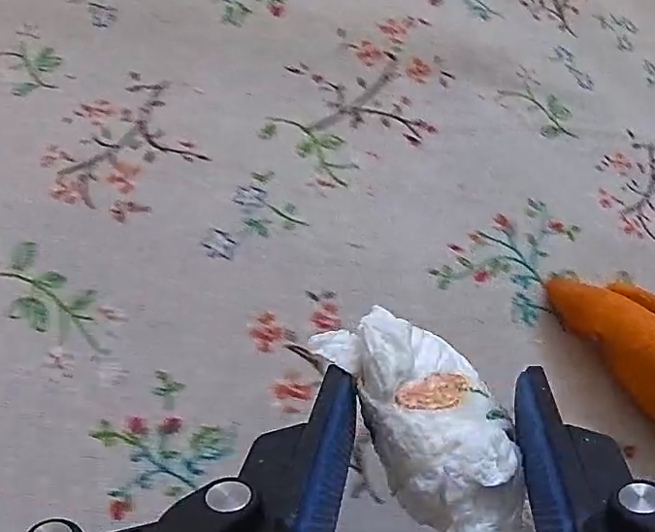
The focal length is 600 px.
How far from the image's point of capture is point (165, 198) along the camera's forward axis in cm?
18.2

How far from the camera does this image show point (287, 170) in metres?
0.193

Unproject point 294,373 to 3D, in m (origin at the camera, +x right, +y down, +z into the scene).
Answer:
(-0.010, 0.030, 0.166)

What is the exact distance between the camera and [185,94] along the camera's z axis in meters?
0.199

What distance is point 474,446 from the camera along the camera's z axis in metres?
0.099

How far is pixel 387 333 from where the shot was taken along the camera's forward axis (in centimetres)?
11.8

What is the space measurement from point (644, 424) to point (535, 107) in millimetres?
128

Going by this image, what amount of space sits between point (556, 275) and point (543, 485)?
12.1cm

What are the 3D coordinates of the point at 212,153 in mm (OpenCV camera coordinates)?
(-38, -36, 192)

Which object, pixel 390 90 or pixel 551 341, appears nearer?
pixel 551 341

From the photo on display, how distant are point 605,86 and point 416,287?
0.137 m

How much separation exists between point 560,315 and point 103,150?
0.157 metres

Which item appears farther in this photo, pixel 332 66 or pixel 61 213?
pixel 332 66

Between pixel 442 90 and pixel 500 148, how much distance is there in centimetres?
3.1

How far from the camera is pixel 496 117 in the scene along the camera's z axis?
0.214 m

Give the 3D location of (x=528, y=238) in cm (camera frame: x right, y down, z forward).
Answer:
(6.7, -0.9, 19.4)

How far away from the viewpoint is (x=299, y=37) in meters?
0.212

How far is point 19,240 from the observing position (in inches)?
6.68

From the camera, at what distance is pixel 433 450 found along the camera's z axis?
100 millimetres

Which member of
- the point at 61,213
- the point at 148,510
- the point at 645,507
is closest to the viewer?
the point at 645,507

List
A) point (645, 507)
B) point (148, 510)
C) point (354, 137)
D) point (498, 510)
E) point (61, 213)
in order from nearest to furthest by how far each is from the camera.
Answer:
point (645, 507), point (498, 510), point (148, 510), point (61, 213), point (354, 137)

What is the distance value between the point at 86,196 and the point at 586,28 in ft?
0.744

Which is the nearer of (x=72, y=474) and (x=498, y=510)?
(x=498, y=510)
